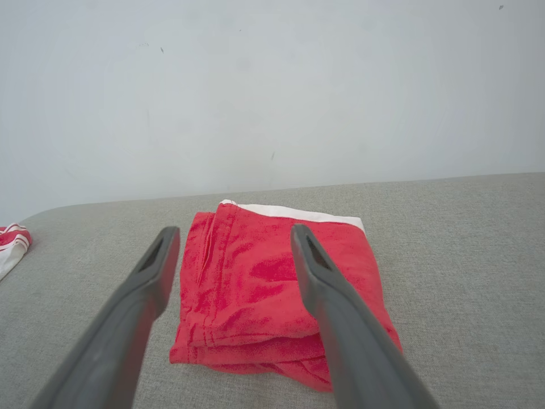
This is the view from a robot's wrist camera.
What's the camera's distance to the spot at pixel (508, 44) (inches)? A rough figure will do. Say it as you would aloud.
Eighteen inches
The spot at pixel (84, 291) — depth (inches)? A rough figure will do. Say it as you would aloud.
Eleven inches
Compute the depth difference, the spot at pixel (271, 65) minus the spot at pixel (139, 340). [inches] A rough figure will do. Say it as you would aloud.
Eighteen inches
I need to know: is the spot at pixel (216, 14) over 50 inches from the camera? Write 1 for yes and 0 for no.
0
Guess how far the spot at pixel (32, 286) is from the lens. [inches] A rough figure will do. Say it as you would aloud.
Twelve inches
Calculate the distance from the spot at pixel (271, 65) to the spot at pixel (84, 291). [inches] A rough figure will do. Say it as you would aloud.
Nineteen inches
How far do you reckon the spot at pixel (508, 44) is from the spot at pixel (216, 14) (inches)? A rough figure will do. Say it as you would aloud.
Nineteen inches
